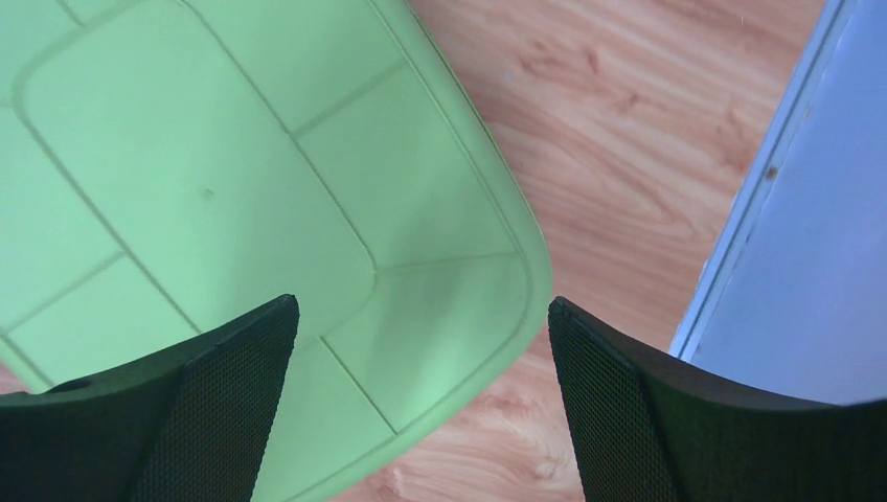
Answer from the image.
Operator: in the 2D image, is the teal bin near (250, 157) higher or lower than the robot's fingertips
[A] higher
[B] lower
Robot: A
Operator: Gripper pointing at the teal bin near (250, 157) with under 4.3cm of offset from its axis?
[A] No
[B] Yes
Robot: A
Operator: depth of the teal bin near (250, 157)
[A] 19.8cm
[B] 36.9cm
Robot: A
